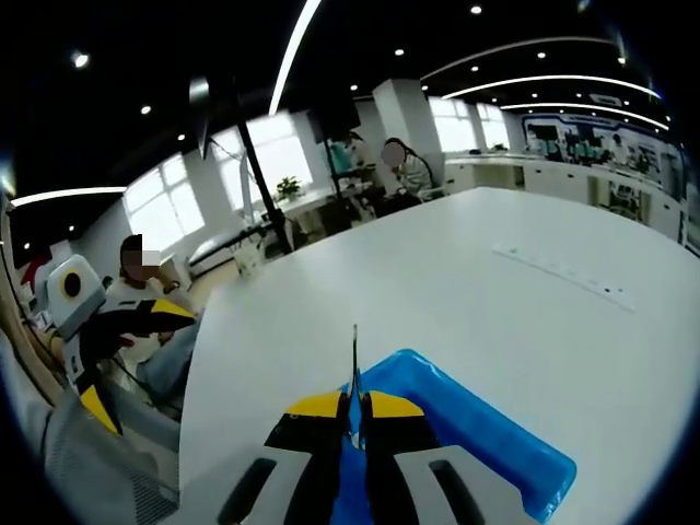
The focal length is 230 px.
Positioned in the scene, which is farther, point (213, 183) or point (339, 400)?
point (213, 183)

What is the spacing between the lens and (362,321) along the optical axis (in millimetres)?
308

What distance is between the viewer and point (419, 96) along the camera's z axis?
2884mm

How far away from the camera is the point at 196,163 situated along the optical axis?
3.012 meters

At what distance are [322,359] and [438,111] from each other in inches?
223.32

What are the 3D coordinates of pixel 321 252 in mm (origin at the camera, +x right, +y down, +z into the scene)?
(-85, -74, 602)

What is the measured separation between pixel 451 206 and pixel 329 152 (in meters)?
1.236

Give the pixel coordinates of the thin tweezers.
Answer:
(354,349)

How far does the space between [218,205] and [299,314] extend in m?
4.096

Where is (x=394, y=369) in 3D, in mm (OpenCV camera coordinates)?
(32, 70, 171)

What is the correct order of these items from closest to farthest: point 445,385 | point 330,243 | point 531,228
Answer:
point 445,385 → point 531,228 → point 330,243

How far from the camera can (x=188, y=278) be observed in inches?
132.29

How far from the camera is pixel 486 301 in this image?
26.9 cm

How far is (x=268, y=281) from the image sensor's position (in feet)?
1.720

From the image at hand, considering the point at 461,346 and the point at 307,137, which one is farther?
the point at 307,137

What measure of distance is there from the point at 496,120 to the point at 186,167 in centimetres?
755.7

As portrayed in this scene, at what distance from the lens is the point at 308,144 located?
371.6cm

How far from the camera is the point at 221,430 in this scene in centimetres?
18.7
